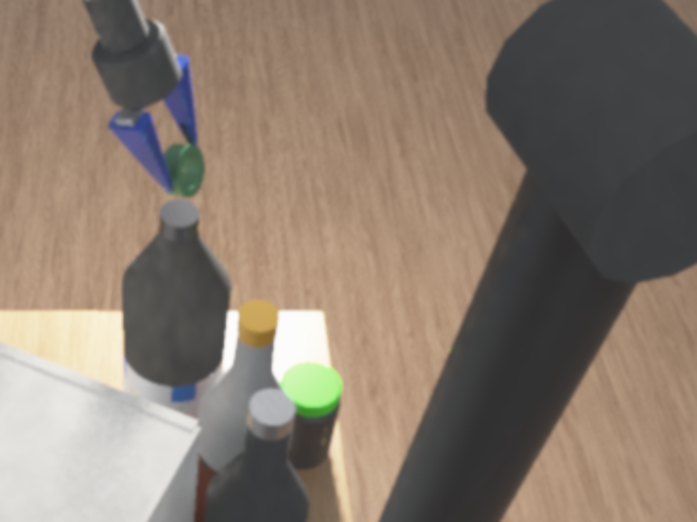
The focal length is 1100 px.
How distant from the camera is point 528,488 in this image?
1913 mm

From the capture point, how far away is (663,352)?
2185mm

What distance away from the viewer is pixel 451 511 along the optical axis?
1.424ft

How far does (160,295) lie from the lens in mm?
834

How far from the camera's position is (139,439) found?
2.307 feet

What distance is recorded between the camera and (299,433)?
994 mm

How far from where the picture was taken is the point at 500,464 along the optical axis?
41.0cm
